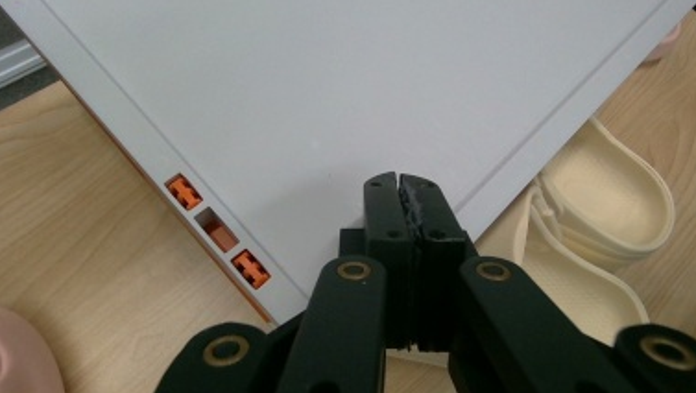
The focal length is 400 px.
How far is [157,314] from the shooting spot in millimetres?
249

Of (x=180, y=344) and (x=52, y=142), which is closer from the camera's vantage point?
(x=180, y=344)

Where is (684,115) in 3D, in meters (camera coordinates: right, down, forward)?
(0.322, -0.078, 0.374)

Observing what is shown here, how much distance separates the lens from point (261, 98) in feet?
0.34

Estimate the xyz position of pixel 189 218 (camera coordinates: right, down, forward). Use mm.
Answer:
(-39, 5, 99)

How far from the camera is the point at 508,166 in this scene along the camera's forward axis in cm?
10.8

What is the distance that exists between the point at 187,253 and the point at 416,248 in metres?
0.22

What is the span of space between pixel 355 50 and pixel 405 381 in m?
0.22

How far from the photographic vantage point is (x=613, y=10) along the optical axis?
0.511 ft

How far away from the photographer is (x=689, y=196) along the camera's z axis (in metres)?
0.34

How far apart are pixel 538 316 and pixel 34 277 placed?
291 mm

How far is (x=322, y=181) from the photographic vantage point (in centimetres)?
9.9

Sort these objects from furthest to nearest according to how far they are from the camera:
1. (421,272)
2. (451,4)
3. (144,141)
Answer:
(451,4) → (144,141) → (421,272)

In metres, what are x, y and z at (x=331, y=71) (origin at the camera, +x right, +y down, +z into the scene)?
(-0.005, -0.035, 0.112)

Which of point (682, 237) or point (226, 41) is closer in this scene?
point (226, 41)

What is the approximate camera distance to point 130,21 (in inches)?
4.09

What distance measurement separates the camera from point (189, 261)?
263 mm

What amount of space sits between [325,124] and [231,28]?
3.7cm

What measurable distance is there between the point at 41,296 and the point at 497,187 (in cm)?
27.1

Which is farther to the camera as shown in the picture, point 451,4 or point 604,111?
point 604,111

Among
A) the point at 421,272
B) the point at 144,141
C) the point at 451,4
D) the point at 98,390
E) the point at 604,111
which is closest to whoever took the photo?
the point at 421,272

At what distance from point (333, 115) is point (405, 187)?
1.09 inches

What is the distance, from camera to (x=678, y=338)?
2.17 inches
